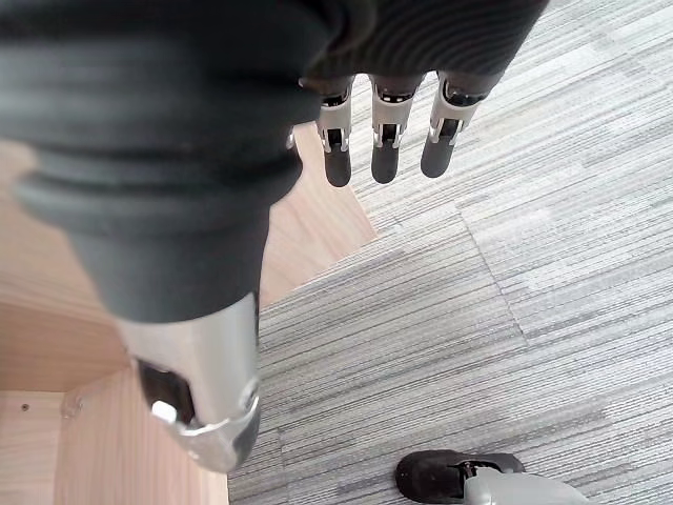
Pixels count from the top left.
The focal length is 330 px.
quick check: pixel (449, 245) or pixel (252, 351) closer to cam? Format: JSON
Answer: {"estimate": "pixel (252, 351)"}
quick check: pixel (649, 440) or pixel (625, 99) closer to cam? Format: JSON
Answer: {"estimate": "pixel (649, 440)"}
quick check: pixel (270, 421) or pixel (195, 332) closer to cam? Format: JSON
Answer: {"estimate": "pixel (195, 332)"}
